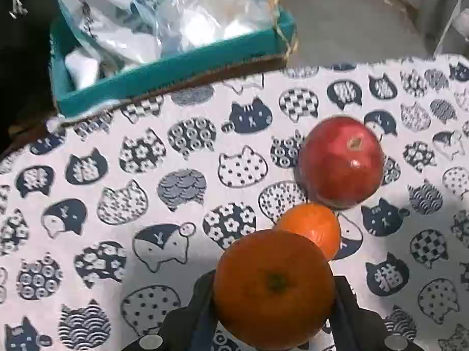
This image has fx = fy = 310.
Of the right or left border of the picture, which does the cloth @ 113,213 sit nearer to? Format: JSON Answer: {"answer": "left"}
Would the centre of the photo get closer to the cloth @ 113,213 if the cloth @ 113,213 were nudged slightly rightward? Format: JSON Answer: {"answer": "yes"}
